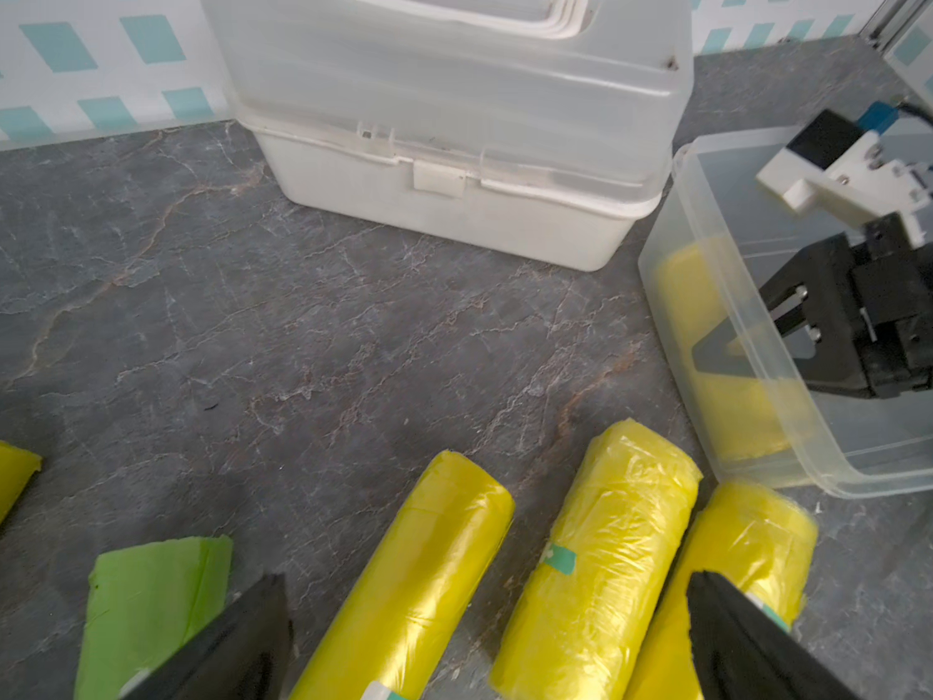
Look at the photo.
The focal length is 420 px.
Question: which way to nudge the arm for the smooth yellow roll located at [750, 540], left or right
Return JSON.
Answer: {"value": "right"}

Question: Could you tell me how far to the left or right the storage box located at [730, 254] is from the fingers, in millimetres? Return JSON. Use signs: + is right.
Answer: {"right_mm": 126}

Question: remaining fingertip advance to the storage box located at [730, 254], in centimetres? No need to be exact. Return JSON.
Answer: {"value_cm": 15}

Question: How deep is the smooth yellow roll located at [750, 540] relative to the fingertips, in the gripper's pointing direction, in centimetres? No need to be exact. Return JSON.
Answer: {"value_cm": 9}

